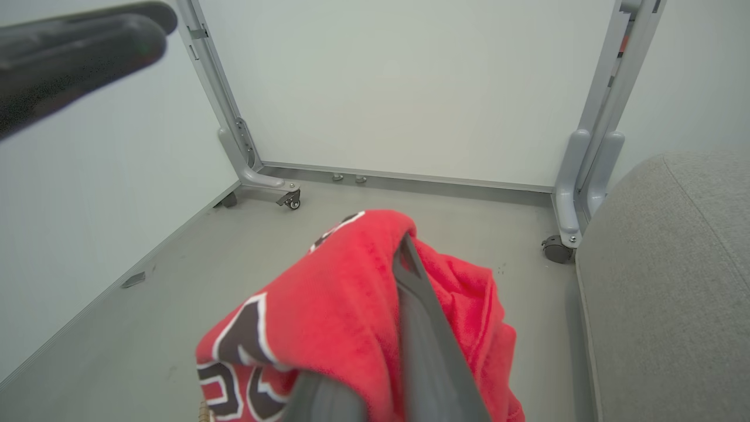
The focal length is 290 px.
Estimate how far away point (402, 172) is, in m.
0.853
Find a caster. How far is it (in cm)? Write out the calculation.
Pixel: (558, 252)
Edge pixels: (546, 239), (568, 261)
Size in the image = sqrt((568 - 546)^2 + (261 - 239)^2) = 31 px
Real size: about 6.4 cm
Distance = focal length * real size / size in the image = 290 * 6.4 / 31 = 59.9 cm
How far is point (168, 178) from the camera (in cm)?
70.2
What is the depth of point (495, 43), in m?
0.585
